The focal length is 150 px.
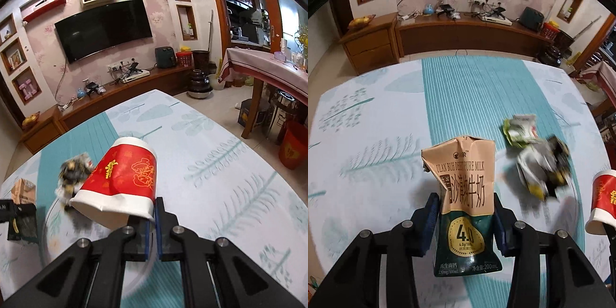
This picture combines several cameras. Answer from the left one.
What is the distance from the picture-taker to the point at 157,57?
5.259ft

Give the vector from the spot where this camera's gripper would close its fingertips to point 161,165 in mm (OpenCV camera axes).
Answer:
(13, -27, 99)

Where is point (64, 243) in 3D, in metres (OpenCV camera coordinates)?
(-0.135, 0.132, 0.156)

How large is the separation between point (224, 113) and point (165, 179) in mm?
1472

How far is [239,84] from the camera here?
6.020 feet

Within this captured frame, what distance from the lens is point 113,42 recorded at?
1.301m

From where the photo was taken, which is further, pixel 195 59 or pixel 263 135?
pixel 195 59

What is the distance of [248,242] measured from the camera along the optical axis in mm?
120

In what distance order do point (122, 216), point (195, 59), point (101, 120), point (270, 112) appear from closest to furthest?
point (122, 216)
point (101, 120)
point (270, 112)
point (195, 59)

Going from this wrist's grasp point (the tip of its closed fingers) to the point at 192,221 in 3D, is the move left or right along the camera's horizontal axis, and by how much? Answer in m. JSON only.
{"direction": "right", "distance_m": 0.048}

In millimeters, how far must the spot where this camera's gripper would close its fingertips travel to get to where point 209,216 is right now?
83

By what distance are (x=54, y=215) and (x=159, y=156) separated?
8.46 inches

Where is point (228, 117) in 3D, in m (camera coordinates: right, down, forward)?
(0.767, -0.391, 1.329)

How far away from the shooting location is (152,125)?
0.300 m

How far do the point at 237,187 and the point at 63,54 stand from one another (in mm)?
1922

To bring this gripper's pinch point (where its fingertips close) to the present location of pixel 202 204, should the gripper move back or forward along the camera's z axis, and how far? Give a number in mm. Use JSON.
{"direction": "forward", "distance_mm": 43}

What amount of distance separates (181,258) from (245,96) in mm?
2193

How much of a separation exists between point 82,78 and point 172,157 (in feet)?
5.824

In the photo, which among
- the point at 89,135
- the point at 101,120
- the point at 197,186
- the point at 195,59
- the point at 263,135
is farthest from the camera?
the point at 195,59

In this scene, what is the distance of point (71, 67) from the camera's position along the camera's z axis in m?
1.280

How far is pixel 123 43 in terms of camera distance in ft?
4.593

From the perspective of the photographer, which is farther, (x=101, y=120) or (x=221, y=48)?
(x=221, y=48)

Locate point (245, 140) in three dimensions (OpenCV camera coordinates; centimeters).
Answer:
(79.8, -12.8, 107.4)

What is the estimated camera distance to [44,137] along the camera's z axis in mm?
1156

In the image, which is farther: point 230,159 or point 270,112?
point 270,112

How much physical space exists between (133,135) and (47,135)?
136.1cm

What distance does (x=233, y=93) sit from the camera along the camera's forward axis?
1.673 m
